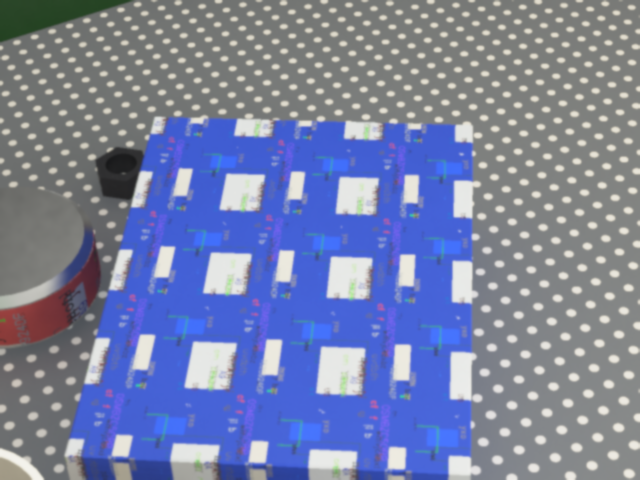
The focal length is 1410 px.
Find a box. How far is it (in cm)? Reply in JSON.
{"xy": [287, 307], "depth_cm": 60.1}
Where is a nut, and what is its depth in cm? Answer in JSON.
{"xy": [114, 169], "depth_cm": 76.1}
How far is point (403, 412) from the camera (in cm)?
55.7
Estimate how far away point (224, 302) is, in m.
0.604
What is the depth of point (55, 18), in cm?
107.5
